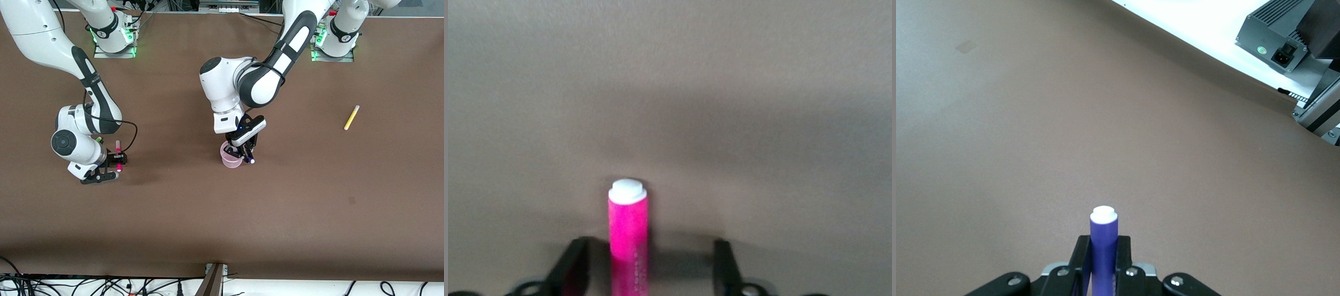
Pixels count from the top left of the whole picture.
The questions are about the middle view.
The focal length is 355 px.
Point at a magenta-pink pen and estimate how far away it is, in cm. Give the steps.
Location: (627, 258)
Opposite edges: (610, 264), (648, 264)
Apparent size = 648 − 610 = 38 px
Real size ≈ 1.6 cm
Distance from the camera = focal length × real size / apparent size = 355 × 1.6 / 38 = 14.9 cm
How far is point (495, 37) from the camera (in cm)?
13.6
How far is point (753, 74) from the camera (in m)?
0.14
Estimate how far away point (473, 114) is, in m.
0.14
